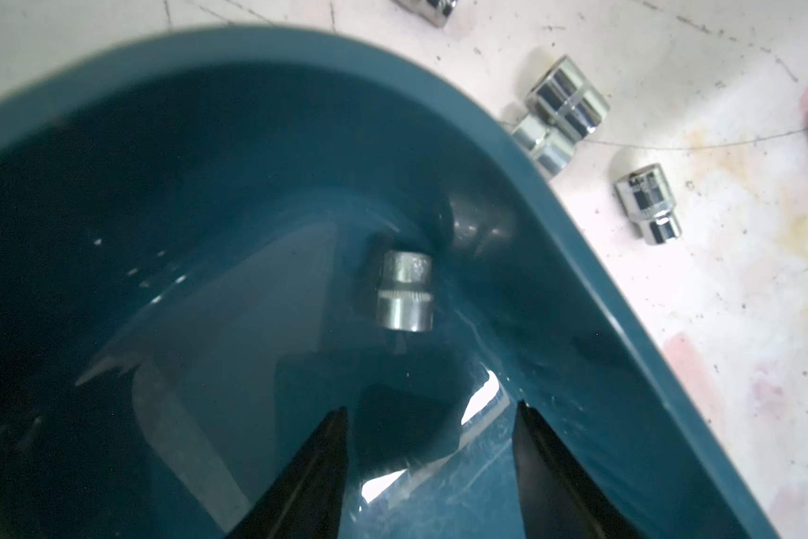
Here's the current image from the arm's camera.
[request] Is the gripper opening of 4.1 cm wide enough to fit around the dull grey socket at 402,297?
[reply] Yes.
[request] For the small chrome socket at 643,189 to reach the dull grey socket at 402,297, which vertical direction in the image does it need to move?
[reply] Down.
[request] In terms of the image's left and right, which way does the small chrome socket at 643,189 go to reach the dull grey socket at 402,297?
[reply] Left.
